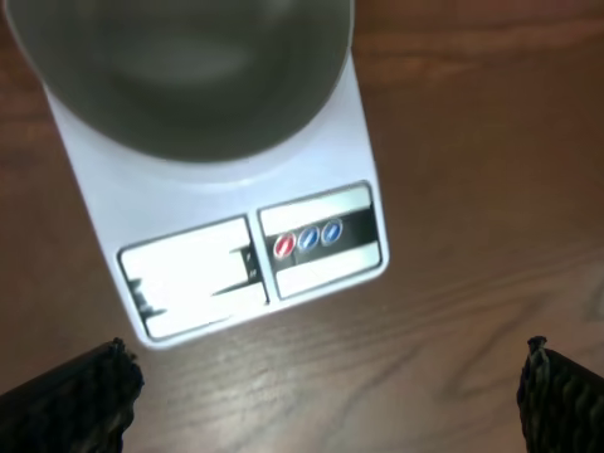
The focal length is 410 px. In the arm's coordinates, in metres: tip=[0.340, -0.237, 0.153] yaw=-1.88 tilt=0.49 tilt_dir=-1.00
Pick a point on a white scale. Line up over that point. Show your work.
White scale: pixel (235, 238)
Where the gripper would land: (249, 267)
Error right in the image: about -0.007 m
Error up in the image: about 0.017 m
Image right, in the arm's axes = (cos(yaw), sin(yaw)) = (cos(-1.88), sin(-1.88)) = (-0.304, -0.953)
Image up, in the arm's axes = (-sin(yaw), cos(yaw)) = (0.953, -0.304)
Move = error right * image right + error up * image up = -0.007 * (-0.304, -0.953) + 0.017 * (0.953, -0.304) = (0.018, 0.002) m
Target = tip + move = (0.340, -0.237) + (0.018, 0.002) = (0.358, -0.235) m
Distance to move = sqrt(0.018^2 + 0.002^2) = 0.018 m
Lined up to begin with (within 0.02 m)? 0.018 < 0.02, so yes
